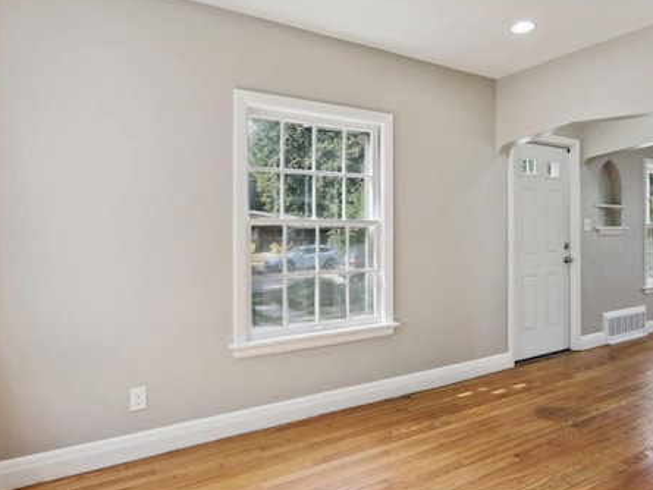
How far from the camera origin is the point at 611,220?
4.97m

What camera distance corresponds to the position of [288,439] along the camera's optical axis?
2.82 meters

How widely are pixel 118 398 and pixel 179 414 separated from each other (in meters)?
0.35

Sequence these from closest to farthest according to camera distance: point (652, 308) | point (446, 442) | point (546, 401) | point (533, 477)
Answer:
point (533, 477), point (446, 442), point (546, 401), point (652, 308)

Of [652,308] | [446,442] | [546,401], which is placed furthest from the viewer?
[652,308]

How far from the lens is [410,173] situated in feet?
11.4

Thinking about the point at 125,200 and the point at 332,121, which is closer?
the point at 125,200

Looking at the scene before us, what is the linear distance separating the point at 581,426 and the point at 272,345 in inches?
81.1

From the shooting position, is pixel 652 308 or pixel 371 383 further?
pixel 652 308

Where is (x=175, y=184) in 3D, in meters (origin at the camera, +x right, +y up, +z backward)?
(-0.87, 0.36, -2.69)

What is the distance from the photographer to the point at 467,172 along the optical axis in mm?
3774

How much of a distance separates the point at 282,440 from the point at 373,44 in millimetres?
2738

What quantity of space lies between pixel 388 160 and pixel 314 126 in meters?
0.62

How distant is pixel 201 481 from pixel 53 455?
77 centimetres

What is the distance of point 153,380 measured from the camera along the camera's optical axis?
2679mm

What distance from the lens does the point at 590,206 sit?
15.3ft

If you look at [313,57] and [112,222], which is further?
[313,57]

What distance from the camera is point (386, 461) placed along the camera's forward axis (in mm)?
2531

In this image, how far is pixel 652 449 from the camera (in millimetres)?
2524

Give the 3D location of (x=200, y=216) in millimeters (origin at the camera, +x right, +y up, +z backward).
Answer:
(-742, 175, -2763)

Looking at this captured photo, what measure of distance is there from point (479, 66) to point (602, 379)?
2.81 m

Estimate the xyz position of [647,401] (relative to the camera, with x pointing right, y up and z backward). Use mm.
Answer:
(2361, -1145, -3210)

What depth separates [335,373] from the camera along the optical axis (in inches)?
127
